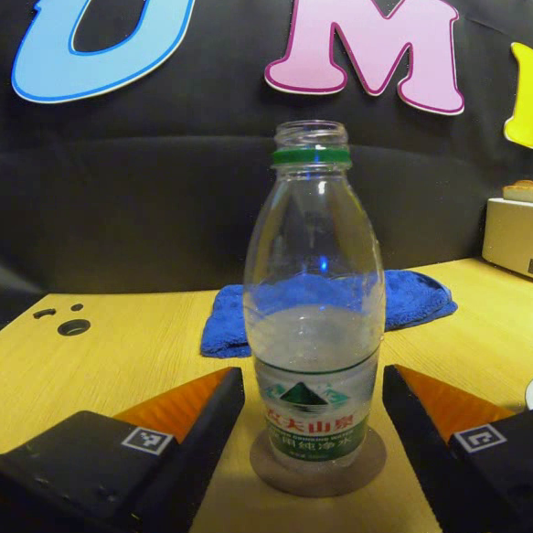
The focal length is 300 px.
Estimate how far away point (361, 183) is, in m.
0.43
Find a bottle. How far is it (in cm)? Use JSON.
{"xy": [314, 276], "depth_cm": 9.8}
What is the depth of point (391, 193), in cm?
45.8
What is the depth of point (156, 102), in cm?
30.1
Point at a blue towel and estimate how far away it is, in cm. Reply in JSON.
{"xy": [419, 302], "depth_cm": 36.3}
